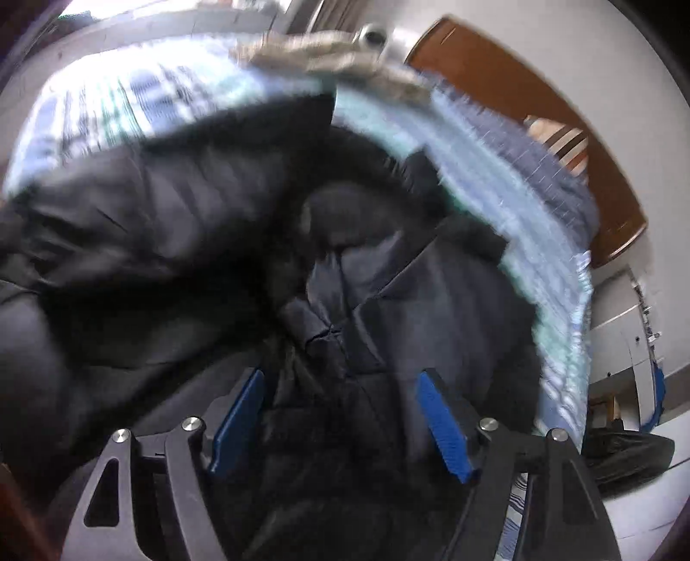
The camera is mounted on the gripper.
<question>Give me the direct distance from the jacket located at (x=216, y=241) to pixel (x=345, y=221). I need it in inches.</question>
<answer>3.3 in</answer>
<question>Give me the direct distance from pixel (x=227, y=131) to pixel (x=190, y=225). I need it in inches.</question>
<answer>3.6 in</answer>
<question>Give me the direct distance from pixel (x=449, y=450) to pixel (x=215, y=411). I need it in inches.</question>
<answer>3.0 in</answer>
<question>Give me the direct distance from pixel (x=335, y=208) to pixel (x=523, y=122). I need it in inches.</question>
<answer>61.3 in</answer>
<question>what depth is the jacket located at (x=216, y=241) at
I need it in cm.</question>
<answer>13.9 cm</answer>
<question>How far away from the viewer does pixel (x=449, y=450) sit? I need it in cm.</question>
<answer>6.9 cm</answer>
